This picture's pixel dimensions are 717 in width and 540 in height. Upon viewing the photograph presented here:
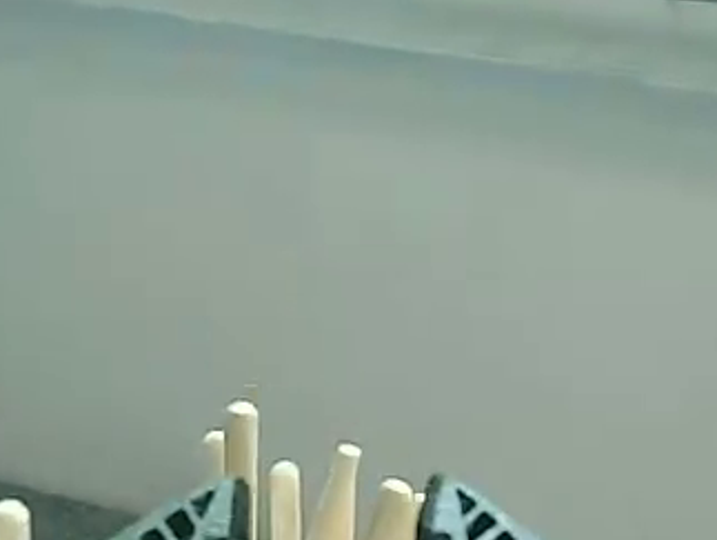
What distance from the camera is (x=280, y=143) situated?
411 mm

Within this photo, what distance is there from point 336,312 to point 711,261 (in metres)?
0.15

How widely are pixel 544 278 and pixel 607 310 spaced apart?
0.087 feet

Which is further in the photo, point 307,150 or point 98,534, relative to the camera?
point 98,534

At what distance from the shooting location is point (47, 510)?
481mm

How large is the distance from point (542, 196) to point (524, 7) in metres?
0.07

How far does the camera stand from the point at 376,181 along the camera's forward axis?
405mm

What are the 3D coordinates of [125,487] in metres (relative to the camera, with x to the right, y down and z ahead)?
(-0.115, 0.108, 0.486)

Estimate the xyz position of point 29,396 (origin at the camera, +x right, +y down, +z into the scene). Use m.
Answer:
(-0.162, 0.062, 0.485)

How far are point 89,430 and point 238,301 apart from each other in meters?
0.11

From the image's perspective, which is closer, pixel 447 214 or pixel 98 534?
pixel 447 214

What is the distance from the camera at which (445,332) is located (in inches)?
16.43

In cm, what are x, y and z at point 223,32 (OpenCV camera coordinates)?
(-5.4, -9.4, 40.1)

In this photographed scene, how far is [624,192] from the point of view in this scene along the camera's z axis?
37.9 cm

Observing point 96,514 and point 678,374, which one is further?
point 96,514

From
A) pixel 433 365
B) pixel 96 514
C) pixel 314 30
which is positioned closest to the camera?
pixel 314 30

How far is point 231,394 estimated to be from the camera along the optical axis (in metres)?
0.46

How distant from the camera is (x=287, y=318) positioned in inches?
17.15

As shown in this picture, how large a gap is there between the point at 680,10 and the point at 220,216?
19.8cm

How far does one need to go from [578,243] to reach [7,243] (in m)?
0.26

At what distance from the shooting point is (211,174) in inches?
16.69

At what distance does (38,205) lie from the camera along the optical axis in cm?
45.1

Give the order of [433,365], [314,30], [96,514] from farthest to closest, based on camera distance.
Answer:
1. [96,514]
2. [433,365]
3. [314,30]
